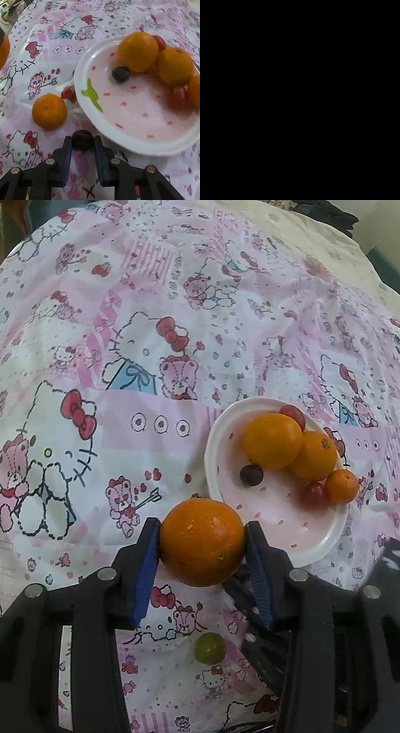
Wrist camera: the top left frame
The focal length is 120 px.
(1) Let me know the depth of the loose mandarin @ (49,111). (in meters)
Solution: approx. 0.128 m
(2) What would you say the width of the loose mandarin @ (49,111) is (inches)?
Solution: approx. 1.7 in
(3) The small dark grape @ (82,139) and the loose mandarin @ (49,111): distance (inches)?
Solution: approx. 1.9 in
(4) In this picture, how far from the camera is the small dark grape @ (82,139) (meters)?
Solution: approx. 0.115 m
